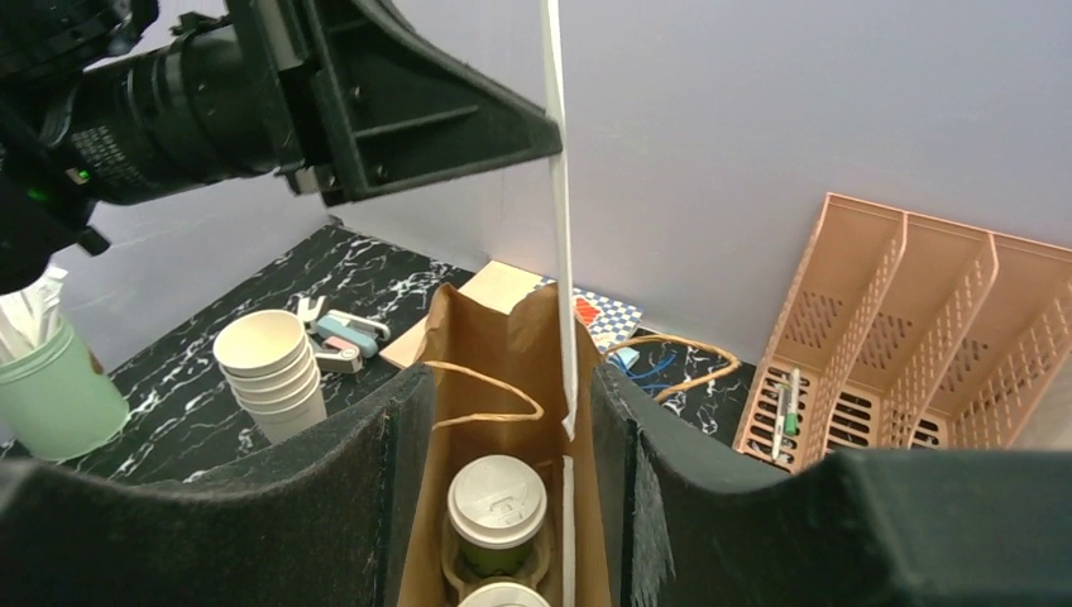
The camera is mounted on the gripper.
Operator: Tell me the distance from the viewpoint to the bag.
Robot: 0.443 metres
Operator: More than 0.06 metres wide: is that true of the white sip lid at [497, 498]? Reply YES or NO.
Robot: YES
Operator: Distance of the white sip lid at [497, 498] from the lens?
Robot: 0.481 metres
